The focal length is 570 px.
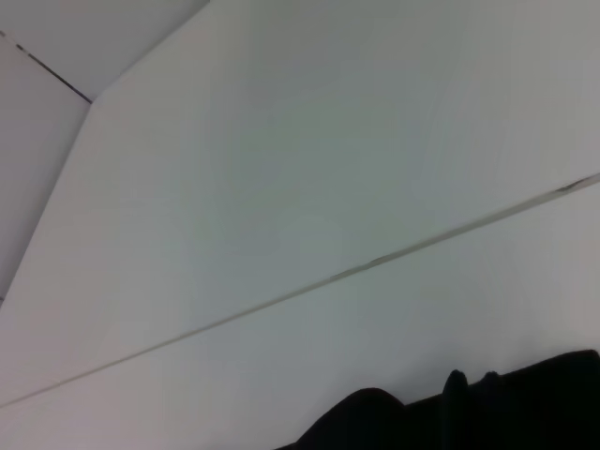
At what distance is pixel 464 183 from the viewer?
1.096ft

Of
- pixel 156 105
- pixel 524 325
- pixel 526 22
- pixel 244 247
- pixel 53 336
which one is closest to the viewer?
pixel 524 325

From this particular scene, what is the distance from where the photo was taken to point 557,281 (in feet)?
0.866

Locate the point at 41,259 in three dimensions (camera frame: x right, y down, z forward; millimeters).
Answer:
(-339, 41, 735)

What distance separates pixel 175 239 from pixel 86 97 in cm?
54.6

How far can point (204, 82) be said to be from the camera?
27.38 inches

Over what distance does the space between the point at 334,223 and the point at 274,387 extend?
11.7 cm

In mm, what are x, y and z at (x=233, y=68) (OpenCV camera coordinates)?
(-83, -184, 662)

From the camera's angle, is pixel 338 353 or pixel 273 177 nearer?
pixel 338 353

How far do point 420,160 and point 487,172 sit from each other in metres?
0.054

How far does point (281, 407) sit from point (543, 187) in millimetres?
189

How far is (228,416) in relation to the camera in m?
0.357

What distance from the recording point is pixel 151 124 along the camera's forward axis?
2.436 ft

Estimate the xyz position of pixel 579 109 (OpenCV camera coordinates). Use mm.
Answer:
(148, -64, 310)

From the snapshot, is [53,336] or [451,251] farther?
[53,336]

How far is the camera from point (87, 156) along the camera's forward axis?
84.4 centimetres

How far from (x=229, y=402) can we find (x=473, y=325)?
0.168m

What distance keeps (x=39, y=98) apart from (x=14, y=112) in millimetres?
53

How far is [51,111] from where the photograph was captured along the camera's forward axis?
0.901 metres

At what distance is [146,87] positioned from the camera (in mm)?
835

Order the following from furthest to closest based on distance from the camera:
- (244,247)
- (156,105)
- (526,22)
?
(156,105), (244,247), (526,22)

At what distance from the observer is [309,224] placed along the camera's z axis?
410 mm

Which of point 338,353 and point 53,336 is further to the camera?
point 53,336
